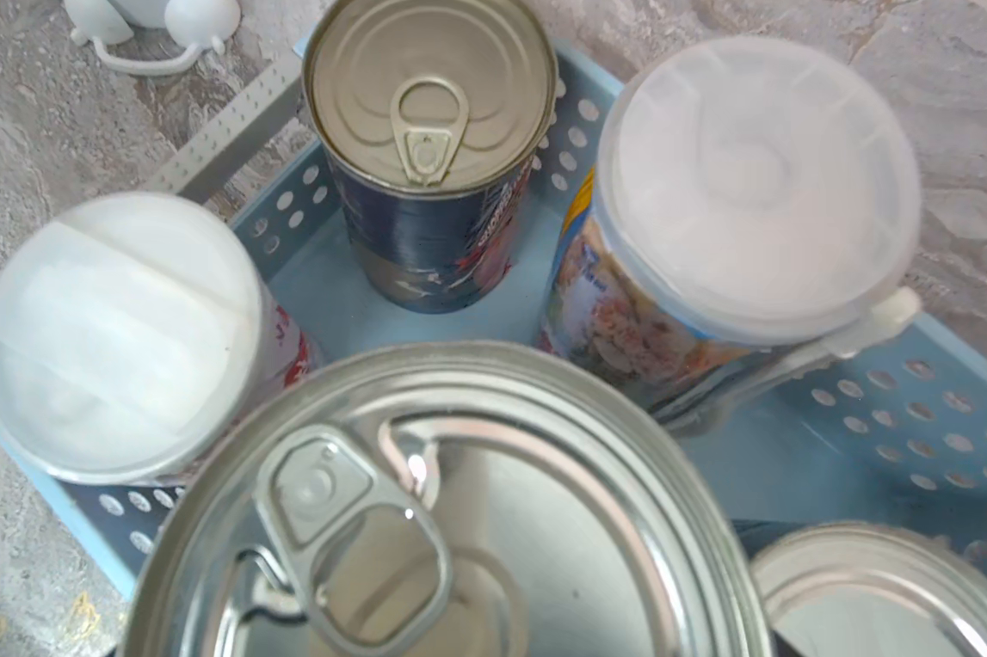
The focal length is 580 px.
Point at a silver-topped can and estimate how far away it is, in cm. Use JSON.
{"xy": [428, 59], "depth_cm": 17.5}
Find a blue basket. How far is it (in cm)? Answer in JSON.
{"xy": [909, 439], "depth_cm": 21.5}
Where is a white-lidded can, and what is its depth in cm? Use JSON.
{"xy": [140, 339], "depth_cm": 13.9}
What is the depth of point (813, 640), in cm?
12.9
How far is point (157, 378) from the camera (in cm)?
13.6
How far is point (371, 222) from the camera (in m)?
0.187
